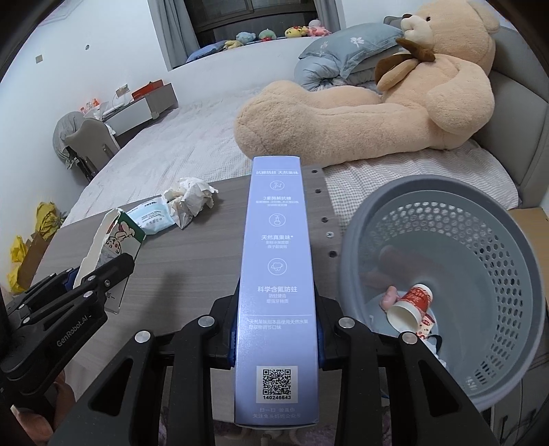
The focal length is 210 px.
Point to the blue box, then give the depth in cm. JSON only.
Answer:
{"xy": [276, 274], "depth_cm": 8.7}

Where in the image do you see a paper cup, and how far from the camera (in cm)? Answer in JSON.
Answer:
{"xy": [411, 307], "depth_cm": 28.6}

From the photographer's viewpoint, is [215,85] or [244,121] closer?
[244,121]

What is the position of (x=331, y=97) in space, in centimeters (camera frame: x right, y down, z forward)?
(18.7, -45.4, 57.6)

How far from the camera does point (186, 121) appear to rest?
1023 millimetres

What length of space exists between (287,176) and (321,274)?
10.2 cm

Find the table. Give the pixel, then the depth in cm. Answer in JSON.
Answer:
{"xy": [192, 254], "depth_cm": 23.0}

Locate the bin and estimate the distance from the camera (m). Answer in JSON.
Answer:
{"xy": [356, 240], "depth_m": 0.171}

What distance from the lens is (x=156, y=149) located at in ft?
2.660

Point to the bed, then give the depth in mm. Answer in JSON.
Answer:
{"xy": [165, 161], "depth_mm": 679}

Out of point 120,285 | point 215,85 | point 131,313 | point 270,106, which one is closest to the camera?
point 120,285

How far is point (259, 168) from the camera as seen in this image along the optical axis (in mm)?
128

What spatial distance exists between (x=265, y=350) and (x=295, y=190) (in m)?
0.084

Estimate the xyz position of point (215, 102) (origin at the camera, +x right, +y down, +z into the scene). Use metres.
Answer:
(-0.419, -0.929, 1.229)

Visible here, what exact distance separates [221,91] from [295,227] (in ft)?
5.899

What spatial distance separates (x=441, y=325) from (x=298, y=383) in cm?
39.9

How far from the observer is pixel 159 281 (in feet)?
0.698

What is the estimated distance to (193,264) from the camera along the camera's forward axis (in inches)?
8.69

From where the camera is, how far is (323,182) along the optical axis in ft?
0.893

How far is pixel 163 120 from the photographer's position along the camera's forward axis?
48.34 inches

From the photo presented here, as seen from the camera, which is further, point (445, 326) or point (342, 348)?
point (445, 326)

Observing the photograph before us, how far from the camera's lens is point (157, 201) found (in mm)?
277

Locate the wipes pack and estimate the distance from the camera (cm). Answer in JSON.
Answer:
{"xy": [151, 216], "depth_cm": 25.3}
